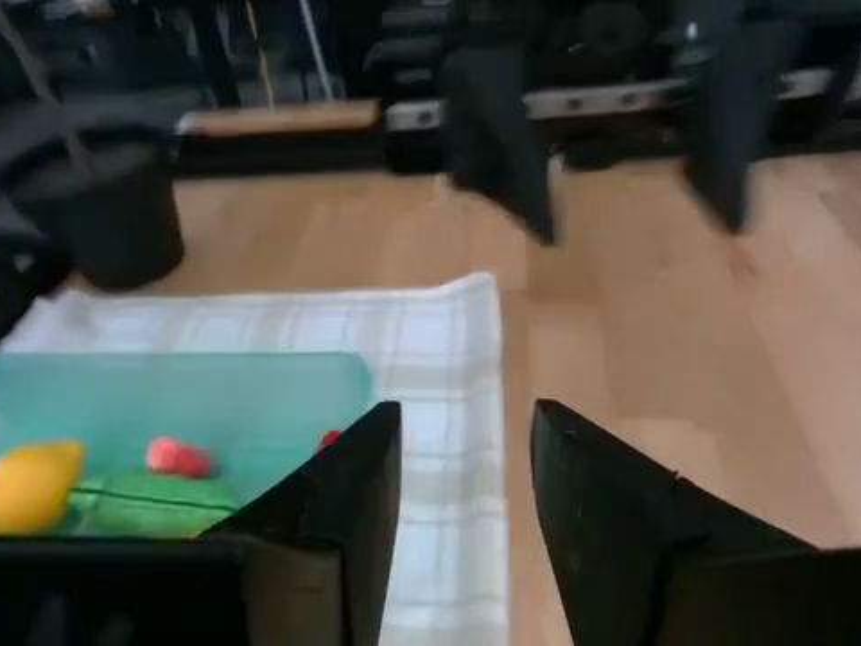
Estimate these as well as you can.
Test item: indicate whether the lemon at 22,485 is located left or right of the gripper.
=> Left
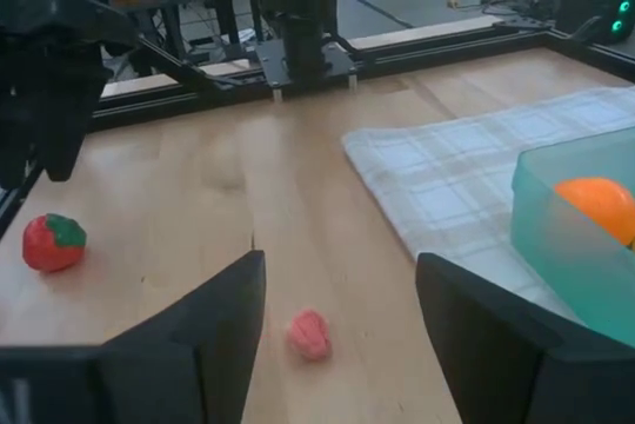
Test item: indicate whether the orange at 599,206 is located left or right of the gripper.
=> Right
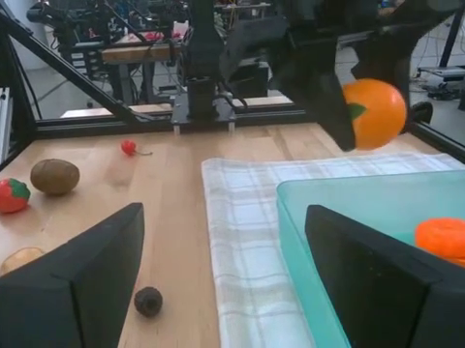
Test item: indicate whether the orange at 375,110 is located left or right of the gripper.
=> Right
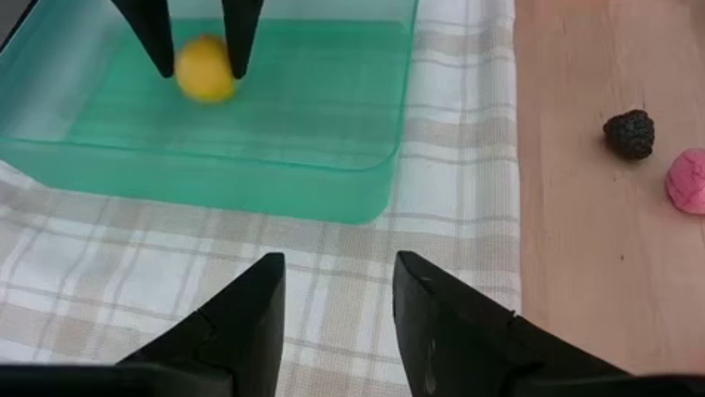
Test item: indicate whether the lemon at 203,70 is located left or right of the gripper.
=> Left
